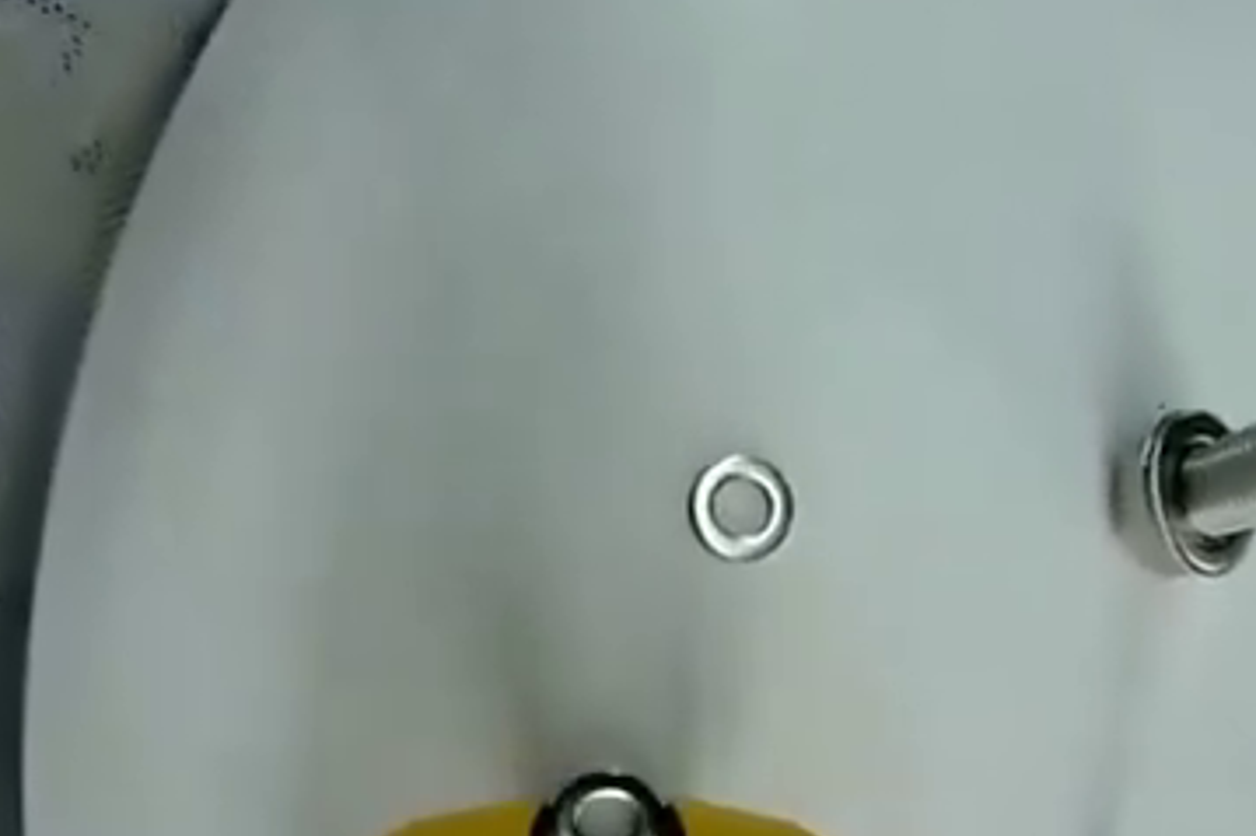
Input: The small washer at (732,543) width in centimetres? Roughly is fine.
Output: 2 cm
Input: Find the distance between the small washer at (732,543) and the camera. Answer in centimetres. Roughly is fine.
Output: 13 cm
